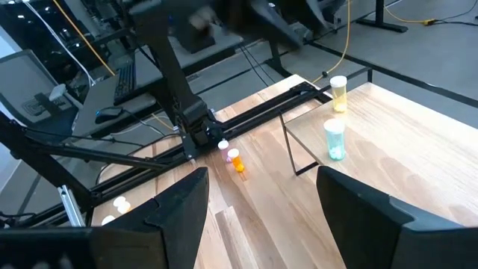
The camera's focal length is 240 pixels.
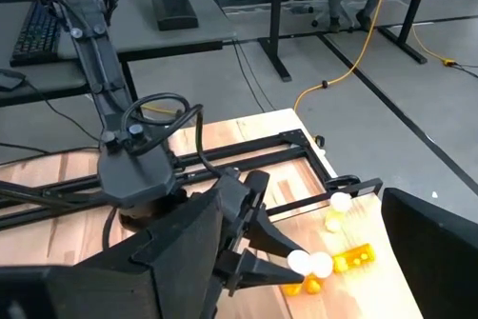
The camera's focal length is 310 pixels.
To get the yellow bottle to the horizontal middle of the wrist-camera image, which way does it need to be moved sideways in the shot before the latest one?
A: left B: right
A
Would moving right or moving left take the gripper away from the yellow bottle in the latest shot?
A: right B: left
B
